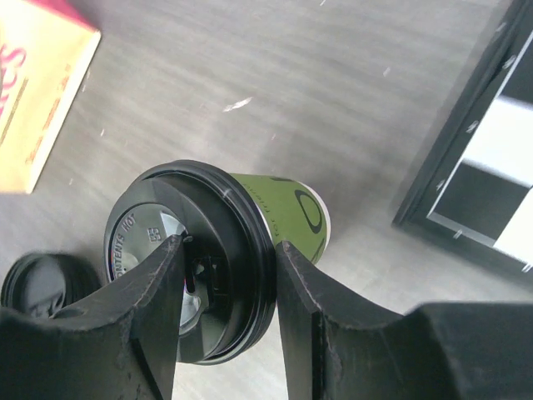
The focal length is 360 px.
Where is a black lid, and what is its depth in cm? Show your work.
Pixel: (49, 279)
Opposite edges: (2, 285), (99, 285)
Apparent size = 99 - 2 = 97 px
Physical size ≈ 9.7 cm
Depth = focal length · physical size / apparent size = 360 · 9.7 / 97 = 36.0 cm
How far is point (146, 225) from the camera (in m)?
0.149
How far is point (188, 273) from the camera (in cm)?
10.5
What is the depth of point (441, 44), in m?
0.218
